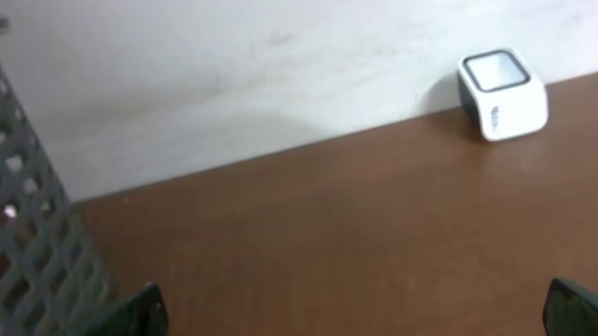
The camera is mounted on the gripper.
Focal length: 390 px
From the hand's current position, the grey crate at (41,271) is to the left.
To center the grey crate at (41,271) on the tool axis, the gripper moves 23.7 centimeters left and 12.4 centimeters down.
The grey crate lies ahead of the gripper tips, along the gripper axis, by 15.0 centimeters.
